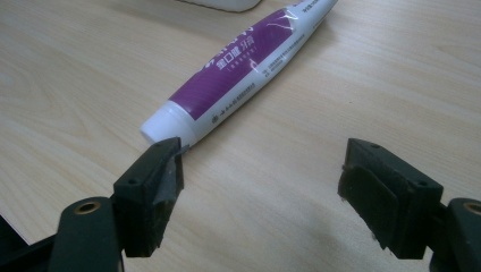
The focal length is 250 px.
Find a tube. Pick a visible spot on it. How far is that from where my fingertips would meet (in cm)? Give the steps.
Where the fingertips would meet: pixel (259, 154), depth: about 11.2 cm
Tube: pixel (246, 65), depth: about 15.4 cm
Ahead = object depth - fingertip depth = 15.4 - 11.2 = 4.2 cm
Right of the fingertips: about -0.4 cm
Down from the fingertips: about -5.3 cm
Total distance = sqrt(ahead^2 + right^2 + down^2) = sqrt(4.2^2 + (-0.4)^2 + (-5.3)^2) = 6.8 cm
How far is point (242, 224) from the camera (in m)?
0.13
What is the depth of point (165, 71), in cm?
19.4
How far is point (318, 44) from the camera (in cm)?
19.5
